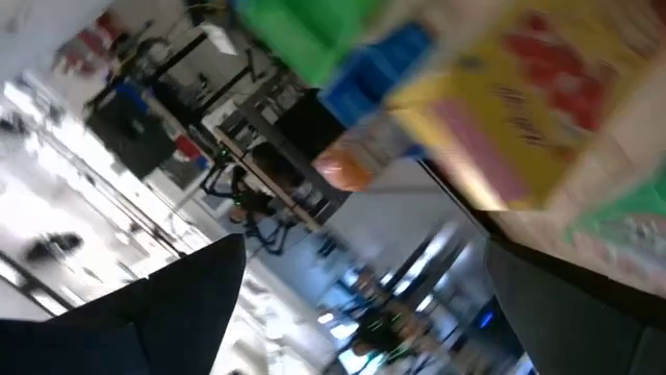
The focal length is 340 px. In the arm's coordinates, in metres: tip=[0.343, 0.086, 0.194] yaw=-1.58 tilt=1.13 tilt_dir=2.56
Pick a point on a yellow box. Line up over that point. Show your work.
Yellow box: pixel (531, 104)
Going straight down, the gripper lands at: (568, 67)
Gap right in the image ~ 0.000 m
Gap up in the image ~ -0.006 m
Image right, in the arm's axes = (cos(yaw), sin(yaw)) = (cos(-1.58), sin(-1.58)) = (-0.009, -1.000)
Image up, in the arm's axes = (-sin(yaw), cos(yaw)) = (1.000, -0.009)
Move = gap right * image right + gap up * image up = 0.000 * (-0.009, -1.000) + (-0.006) * (1.000, -0.009) = (-0.006, 0.000) m
New position = tip + move = (0.343, 0.086) + (-0.006, 0.000) = (0.337, 0.086) m
Distance to move = sqrt((-0.006)**2 + 0.000**2) = 0.006 m
Lined up before the move (within 0.02 m)? 0.006 < 0.02, so yes
